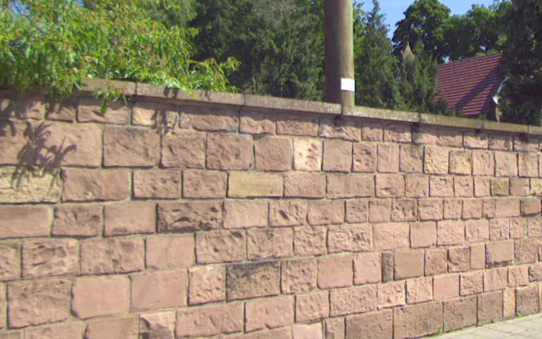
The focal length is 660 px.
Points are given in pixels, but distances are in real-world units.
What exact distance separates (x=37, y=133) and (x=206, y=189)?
1142 mm

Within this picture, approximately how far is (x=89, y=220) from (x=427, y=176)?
3.04 meters

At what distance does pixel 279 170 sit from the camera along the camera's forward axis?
16.3 ft

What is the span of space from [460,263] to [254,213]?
7.69ft

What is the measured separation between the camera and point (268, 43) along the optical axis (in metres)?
24.8

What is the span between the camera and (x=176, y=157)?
450 cm

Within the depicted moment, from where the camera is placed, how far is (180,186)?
452 cm

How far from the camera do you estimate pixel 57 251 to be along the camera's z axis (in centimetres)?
405

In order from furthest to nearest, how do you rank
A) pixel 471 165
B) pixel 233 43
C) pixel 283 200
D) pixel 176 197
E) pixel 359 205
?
pixel 233 43
pixel 471 165
pixel 359 205
pixel 283 200
pixel 176 197

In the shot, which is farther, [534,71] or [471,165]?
[534,71]

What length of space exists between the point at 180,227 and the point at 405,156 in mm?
2245

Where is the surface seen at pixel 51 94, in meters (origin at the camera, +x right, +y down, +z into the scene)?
(-1.16, -0.38, 3.73)

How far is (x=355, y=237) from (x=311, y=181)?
24.7 inches

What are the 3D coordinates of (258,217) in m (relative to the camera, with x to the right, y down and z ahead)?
(-0.08, 0.34, 4.86)

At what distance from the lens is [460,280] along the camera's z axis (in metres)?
6.06

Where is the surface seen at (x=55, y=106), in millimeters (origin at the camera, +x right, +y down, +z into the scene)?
(-1255, -356, 4104)

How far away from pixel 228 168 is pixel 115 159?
0.82 meters

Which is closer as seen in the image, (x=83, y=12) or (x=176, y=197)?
(x=176, y=197)

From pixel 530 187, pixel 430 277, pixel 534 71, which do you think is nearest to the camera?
pixel 430 277

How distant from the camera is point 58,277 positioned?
4030 mm

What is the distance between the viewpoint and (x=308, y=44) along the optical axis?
25.3m

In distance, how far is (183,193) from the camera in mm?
4543

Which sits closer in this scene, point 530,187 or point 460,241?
point 460,241
